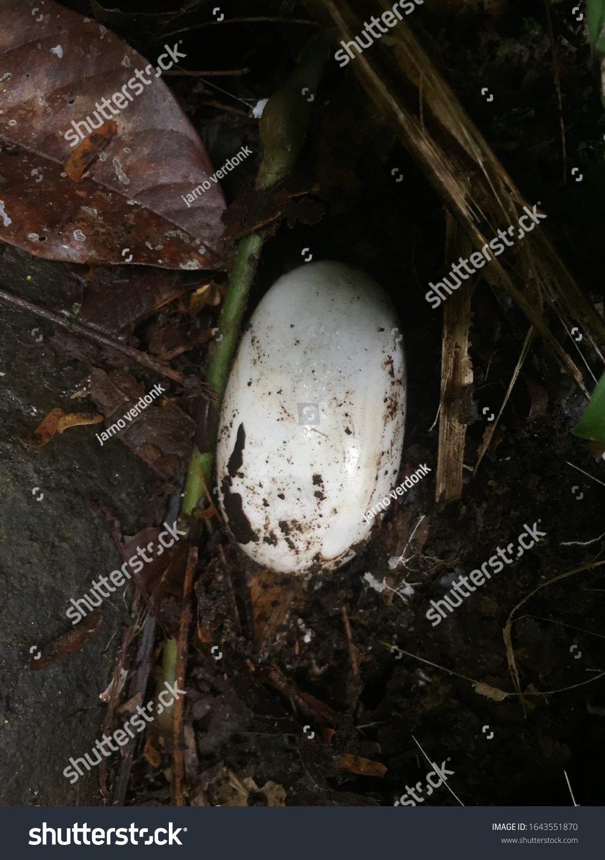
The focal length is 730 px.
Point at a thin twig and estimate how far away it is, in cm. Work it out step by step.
Position in the image: (180, 678)
Edges: (175, 804), (193, 546)
Apparent span = sqrt((193 - 175)^2 + (804 - 546)^2) = 259 px
Real span ≈ 4.8 cm
Distance = focal length * real span / apparent span = 730 * 4.8 / 259 = 13.5 cm
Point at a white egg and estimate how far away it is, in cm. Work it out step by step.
Position in the image: (312, 420)
Edges: (286, 572), (338, 262)
Apparent span = sqrt((338 - 286)^2 + (572 - 262)^2) = 314 px
Real span ≈ 5.1 cm
Distance = focal length * real span / apparent span = 730 * 5.1 / 314 = 11.9 cm
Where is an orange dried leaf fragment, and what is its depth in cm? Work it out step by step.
Position in the image: (62, 424)
Edges: (34, 434), (101, 415)
Apparent span = sqrt((101 - 34)^2 + (434 - 415)^2) = 70 px
Real span ≈ 1.2 cm
Distance = focal length * real span / apparent span = 730 * 1.2 / 70 = 12.5 cm
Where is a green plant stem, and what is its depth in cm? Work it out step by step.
Position in the image: (243, 271)
Edges: (185, 511), (312, 37)
Apparent span = sqrt((312 - 185)^2 + (511 - 37)^2) = 491 px
Real span ≈ 8.3 cm
Distance = focal length * real span / apparent span = 730 * 8.3 / 491 = 12.3 cm
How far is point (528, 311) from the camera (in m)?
0.12
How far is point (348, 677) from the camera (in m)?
0.14
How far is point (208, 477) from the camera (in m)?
0.14
